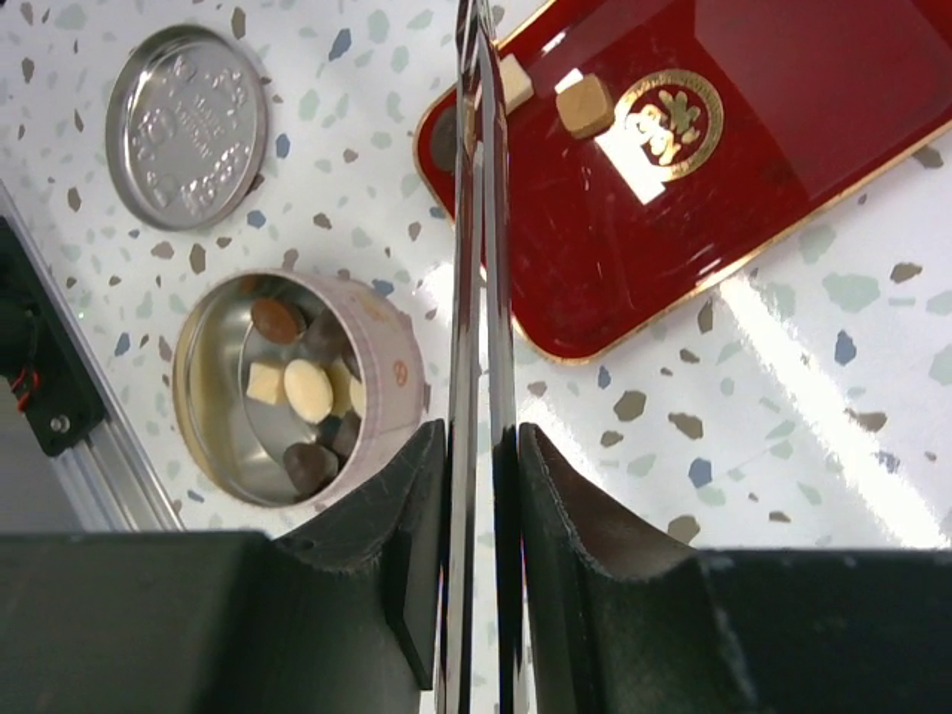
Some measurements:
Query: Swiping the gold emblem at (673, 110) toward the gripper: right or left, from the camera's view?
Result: left
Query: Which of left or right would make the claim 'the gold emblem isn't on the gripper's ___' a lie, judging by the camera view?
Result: right
